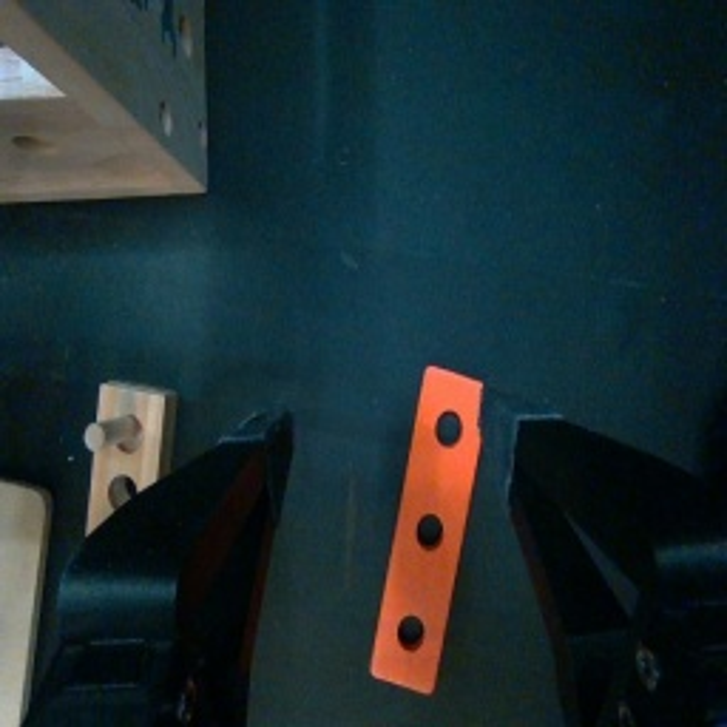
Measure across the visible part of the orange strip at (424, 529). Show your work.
Actual size ≈ 2.7 cm
Opposite edges: (399, 524), (460, 536)
Apparent size = √((460 - 399)² + (536 - 524)²) = 62 px
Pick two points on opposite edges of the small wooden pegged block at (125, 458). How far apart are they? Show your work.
Actual size ≈ 3.1 cm
Opposite edges: (95, 458), (168, 458)
Apparent size = 168 - 95 = 73 px
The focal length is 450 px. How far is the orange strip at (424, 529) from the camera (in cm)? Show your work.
Distance from the camera = focal length × actual size / apparent size = 450 × 2.7 / 62 = 19.6 cm
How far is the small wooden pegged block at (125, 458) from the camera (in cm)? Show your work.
Distance from the camera = focal length × actual size / apparent size = 450 × 3.1 / 73 = 19.1 cm
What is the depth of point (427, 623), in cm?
19.4
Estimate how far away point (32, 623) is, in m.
0.201
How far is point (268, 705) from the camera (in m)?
0.201
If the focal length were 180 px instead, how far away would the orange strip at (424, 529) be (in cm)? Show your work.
Distance from the camera = focal length × actual size / apparent size = 180 × 2.7 / 62 = 7.8 cm
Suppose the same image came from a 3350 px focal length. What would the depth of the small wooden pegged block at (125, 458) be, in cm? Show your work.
Distance from the camera = focal length × actual size / apparent size = 3350 × 3.1 / 73 = 142.3 cm
